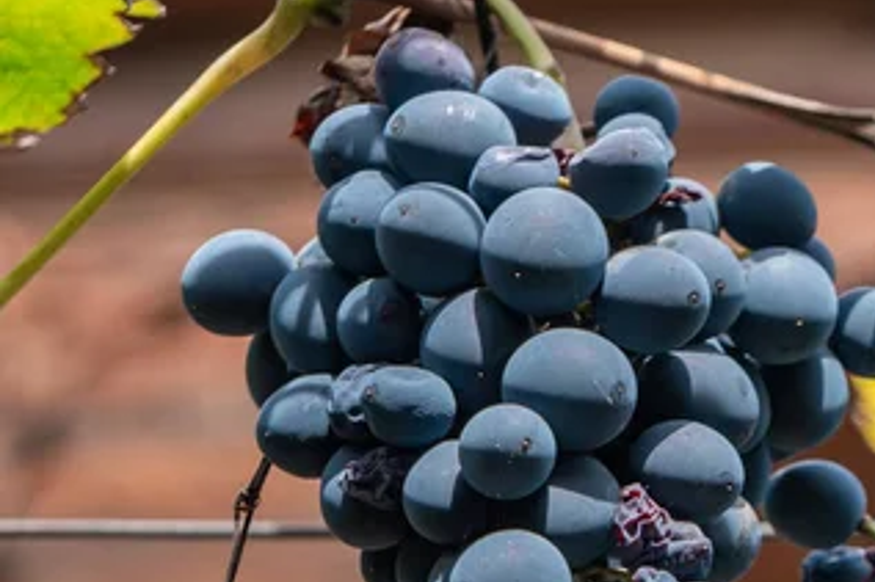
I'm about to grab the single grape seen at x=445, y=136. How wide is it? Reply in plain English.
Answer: About 16 millimeters, judging by the image.
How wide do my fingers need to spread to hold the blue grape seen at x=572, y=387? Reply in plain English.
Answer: About 16 millimeters.
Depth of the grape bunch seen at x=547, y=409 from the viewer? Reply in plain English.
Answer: 363 millimeters.
